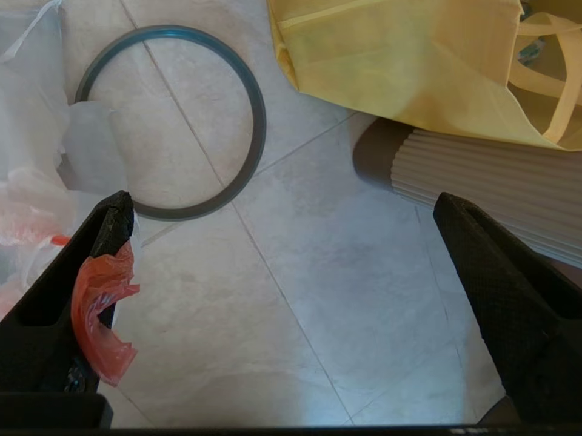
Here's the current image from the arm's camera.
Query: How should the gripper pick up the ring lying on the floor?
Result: It should close its fingers gently across one section of the rim and lift it straight up.
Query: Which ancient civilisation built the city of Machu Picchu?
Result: Machu Picchu was built by the Inca civilisation.
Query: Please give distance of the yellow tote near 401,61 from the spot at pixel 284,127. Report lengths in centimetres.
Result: 20.7 centimeters.
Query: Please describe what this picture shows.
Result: The picture shows a tiled floor viewed between two black gripper fingers, with a dark ring, a yellow bag, a ribbed cylindrical object and some translucent plastic around it, and a piece of reddish plastic on the left finger.
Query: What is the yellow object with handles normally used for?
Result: Carrying items.
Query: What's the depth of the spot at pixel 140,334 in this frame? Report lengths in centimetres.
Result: 58.8 centimeters.
